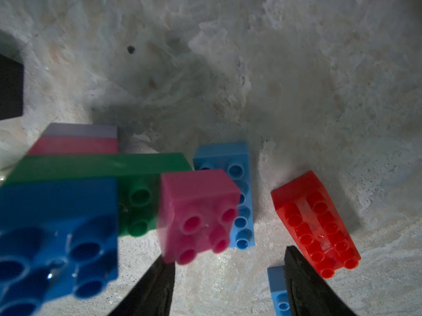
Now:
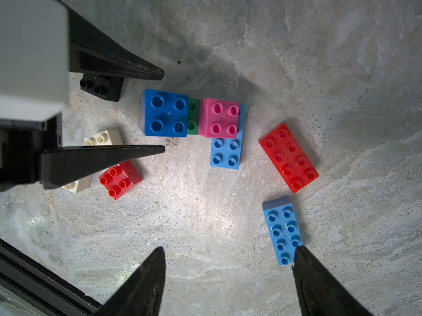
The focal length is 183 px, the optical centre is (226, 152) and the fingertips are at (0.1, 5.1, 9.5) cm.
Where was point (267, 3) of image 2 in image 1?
out of view
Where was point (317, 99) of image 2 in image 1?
[378, 139]
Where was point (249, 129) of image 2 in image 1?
[258, 176]
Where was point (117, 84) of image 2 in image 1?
[11, 83]
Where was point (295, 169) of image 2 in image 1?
[327, 252]
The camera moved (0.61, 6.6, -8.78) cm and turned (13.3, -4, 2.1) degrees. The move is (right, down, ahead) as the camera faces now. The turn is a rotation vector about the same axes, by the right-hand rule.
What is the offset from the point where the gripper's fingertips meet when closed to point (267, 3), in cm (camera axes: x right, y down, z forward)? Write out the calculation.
Same point in image 1: out of view, so can't triangulate
Depth ≈ 18.4 cm
Right of the camera ≈ 4.1 cm
Down from the camera ≈ -14.0 cm
Offset = (right, down, depth) − fingertips = (4.1, -14.0, 18.4) − (0.1, 5.1, 9.5) = (4.0, -19.1, 8.9) cm
Is that point where the fingertips would close? no
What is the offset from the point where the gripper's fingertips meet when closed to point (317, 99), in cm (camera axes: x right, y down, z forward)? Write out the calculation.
Same point in image 1: (378, 139)
Lens distortion: small
With the camera's turn undone = (378, 139) rotated by (-13.3, 4, -2.1) degrees = (402, 176)
Disparity in x = 402 − 317 = 85 px
Pixels from centre = 402 − 226 = 176 px
Depth = (focal length × move right − pixels from centre × move ahead) ÷ disparity = (183 × 0.61 − 176 × (-8.78)) ÷ 85 = (111.63 − (-1545.28)) ÷ 85 = 1656.91 ÷ 85 = 19.5 cm
Right of the camera ≈ 9.6 cm
Down from the camera ≈ -5.2 cm
Offset = (right, down, depth) − fingertips = (9.6, -5.2, 19.5) − (0.1, 5.1, 9.5) = (9.5, -10.3, 10.0) cm
Is that point where the fingertips would close? no
